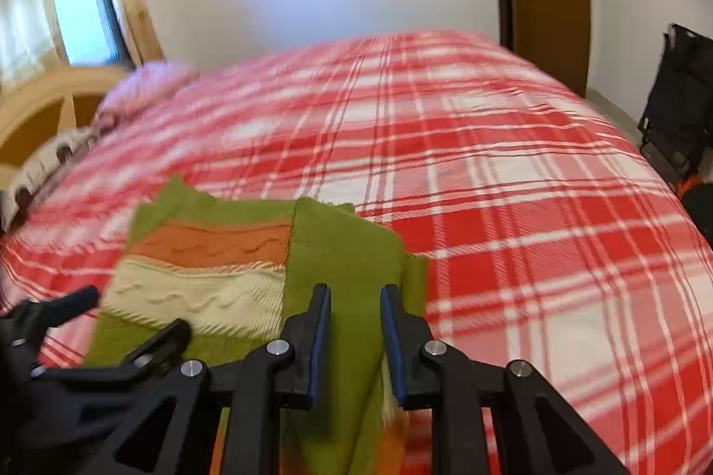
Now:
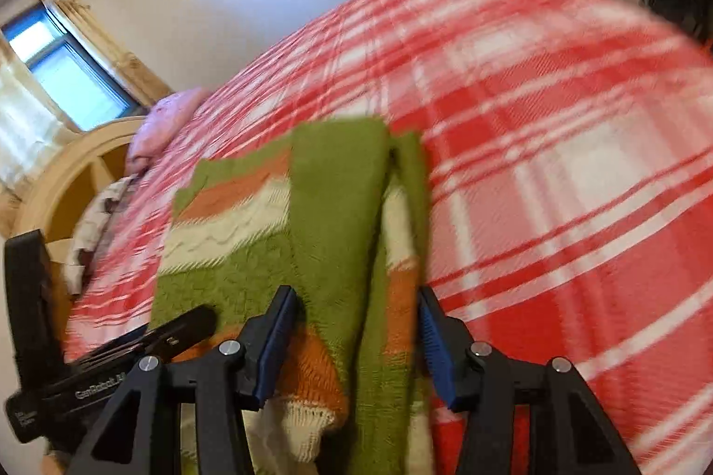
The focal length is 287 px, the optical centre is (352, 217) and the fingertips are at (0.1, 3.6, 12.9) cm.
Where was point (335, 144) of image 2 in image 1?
[346, 248]
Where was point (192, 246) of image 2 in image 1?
[153, 297]
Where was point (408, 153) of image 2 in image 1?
[415, 285]
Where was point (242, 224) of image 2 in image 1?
[219, 302]
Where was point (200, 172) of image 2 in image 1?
[170, 192]
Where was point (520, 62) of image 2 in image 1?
[536, 202]
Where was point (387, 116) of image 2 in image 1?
[389, 211]
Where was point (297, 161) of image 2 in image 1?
[295, 250]
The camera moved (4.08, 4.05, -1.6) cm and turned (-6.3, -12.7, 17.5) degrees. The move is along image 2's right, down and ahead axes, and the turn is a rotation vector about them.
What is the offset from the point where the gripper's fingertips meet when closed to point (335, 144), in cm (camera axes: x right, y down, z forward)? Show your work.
Same point in image 1: (346, 248)
Lens distortion: small
Corrected for the turn = (346, 248) rotated by (6.3, 12.7, -17.5) degrees = (414, 208)
Disparity in x = 414 - 335 = 79 px
Pixels from centre = 414 - 352 = 62 px
Depth = (focal length * move right - pixels from centre * move ahead) / disparity = (287 * 4.08 - 62 * (-1.6)) / 79 = (1170.96 - (-99.2)) / 79 = 1270.16 / 79 = 16.1 cm
Right of the camera = (x - centre x) * depth / focal length = (335 - 352) * 16.1 / 287 = -1.0 cm
Down from the camera = (y - centre y) * depth / focal length = (144 - 217) * 16.1 / 287 = -4.1 cm
Offset = (right, down, depth) - fingertips = (-1.0, -4.1, 16.1) - (0.1, 3.6, 12.9) = (-1.1, -7.7, 3.2) cm
Would the fingertips close on that exact spot? no
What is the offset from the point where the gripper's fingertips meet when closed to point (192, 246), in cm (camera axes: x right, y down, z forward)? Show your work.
Same point in image 1: (153, 297)
Lens distortion: too large to triangulate
Depth: about 18.3 cm
Right of the camera: about -11.6 cm
Down from the camera: about 2.0 cm
Offset = (right, down, depth) - fingertips = (-11.6, 2.0, 18.3) - (0.1, 3.6, 12.9) = (-11.7, -1.6, 5.4) cm
Would the fingertips close on that exact spot? no
